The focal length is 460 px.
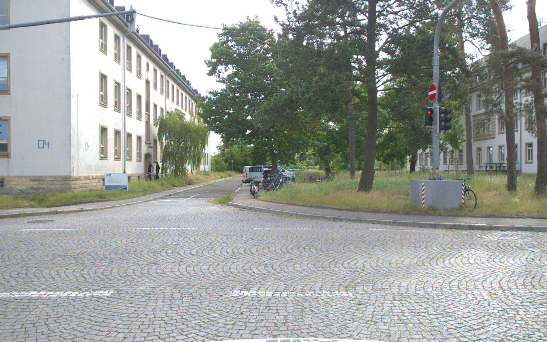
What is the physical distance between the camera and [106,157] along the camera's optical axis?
106 feet

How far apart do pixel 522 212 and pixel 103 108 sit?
26.7 metres

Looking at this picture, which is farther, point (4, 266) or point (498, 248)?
point (498, 248)

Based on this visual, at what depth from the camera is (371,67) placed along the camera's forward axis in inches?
791

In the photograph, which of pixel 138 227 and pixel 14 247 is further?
pixel 138 227

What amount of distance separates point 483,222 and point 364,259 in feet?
22.5

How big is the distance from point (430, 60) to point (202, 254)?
13323 millimetres

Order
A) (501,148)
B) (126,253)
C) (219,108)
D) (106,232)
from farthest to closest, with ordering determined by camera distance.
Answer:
(501,148), (219,108), (106,232), (126,253)

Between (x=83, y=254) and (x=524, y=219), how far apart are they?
1202cm

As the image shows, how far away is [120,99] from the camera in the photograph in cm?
3529

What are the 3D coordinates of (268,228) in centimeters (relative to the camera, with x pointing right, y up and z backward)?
(-25, -148, -1196)

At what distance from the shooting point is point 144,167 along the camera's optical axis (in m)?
42.2

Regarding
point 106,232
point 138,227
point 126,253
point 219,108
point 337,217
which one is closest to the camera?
point 126,253

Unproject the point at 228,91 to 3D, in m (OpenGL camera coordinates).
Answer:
(-3.97, 5.77, -36.58)

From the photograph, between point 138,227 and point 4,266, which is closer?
point 4,266

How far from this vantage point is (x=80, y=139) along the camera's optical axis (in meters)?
27.7

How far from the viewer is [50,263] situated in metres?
7.50

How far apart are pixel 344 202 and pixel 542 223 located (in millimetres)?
7048

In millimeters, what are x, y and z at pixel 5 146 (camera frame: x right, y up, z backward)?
(-17190, 1273, -29002)

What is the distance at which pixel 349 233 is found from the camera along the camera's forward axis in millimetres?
10740

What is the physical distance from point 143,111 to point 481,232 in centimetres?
3562

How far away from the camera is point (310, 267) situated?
702 cm

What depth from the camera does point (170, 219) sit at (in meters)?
14.2
